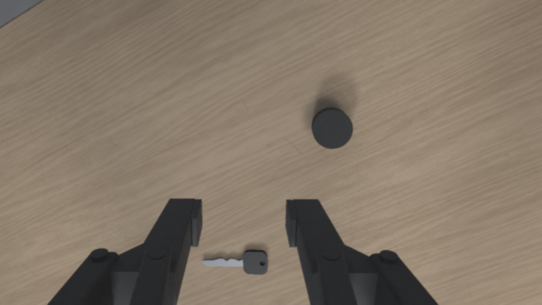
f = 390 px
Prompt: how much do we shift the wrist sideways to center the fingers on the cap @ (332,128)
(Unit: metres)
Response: 0.056 metres right

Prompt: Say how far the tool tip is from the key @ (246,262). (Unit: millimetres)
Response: 157 millimetres

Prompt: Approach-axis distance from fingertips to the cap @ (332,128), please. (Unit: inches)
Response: 4.4 inches

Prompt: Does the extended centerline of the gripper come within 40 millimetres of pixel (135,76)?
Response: no

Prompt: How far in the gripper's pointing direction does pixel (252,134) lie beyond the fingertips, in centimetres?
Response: 13.0 centimetres

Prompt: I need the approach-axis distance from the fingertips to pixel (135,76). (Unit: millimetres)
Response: 143 millimetres

